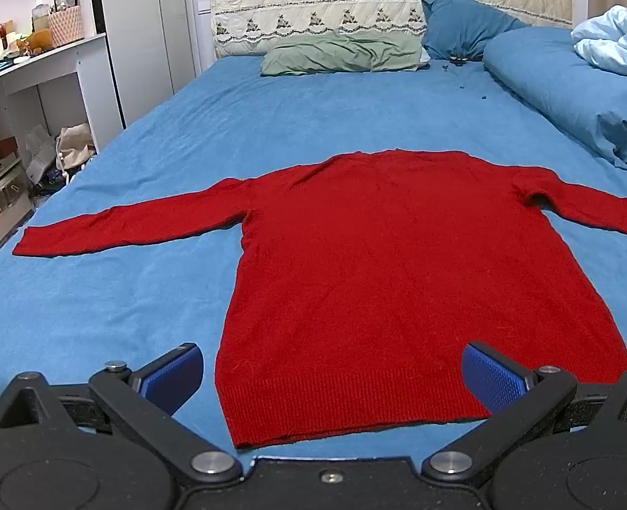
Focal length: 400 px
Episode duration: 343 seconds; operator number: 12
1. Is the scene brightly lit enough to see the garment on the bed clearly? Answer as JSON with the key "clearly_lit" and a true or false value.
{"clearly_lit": true}
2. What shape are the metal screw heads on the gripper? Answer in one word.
Round
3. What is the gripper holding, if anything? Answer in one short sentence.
The gripper isn't holding anything.
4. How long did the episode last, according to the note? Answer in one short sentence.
The episode lasted 343 seconds.
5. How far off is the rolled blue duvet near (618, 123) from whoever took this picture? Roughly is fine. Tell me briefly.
The rolled blue duvet near (618, 123) has a depth from the camera of 626 millimeters.
